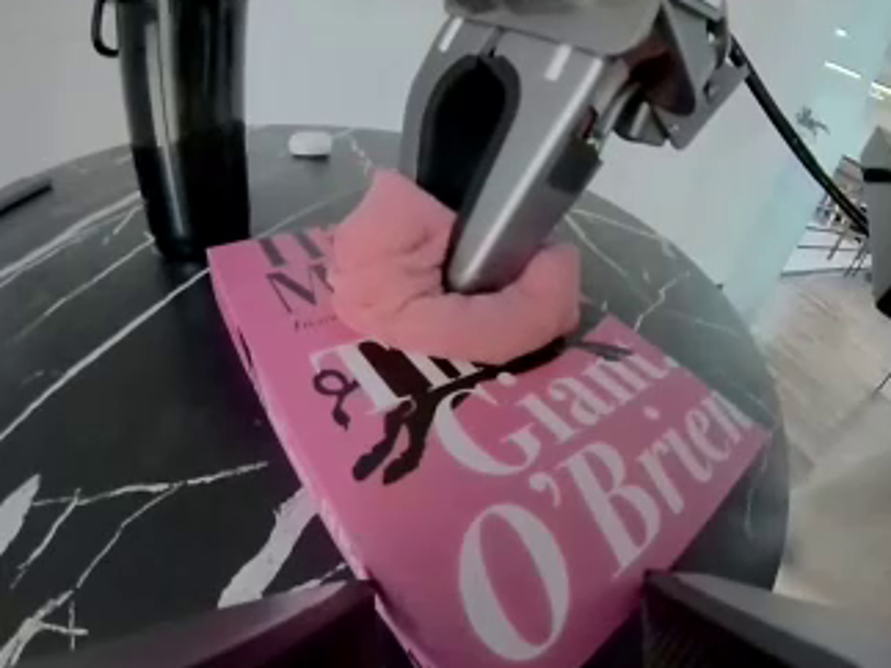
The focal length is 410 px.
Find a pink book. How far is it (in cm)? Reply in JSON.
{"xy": [511, 503], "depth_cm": 11.6}
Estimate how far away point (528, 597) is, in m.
0.096
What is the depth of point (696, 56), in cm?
11.2
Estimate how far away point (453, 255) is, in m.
0.152
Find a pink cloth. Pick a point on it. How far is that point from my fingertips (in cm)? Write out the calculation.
Where the fingertips would meet: at (535, 569), depth ~ 11.0 cm
Pink cloth: at (387, 252), depth ~ 14.3 cm
Ahead = object depth - fingertip depth = 14.3 - 11.0 = 3.3 cm
Right of the fingertips ~ -5.1 cm
Down from the fingertips ~ -9.9 cm
Distance = sqrt(ahead**2 + right**2 + down**2) = sqrt(3.3**2 + (-5.1)**2 + (-9.9)**2) = 11.6 cm
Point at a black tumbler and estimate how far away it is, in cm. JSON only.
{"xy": [166, 62], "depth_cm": 15.0}
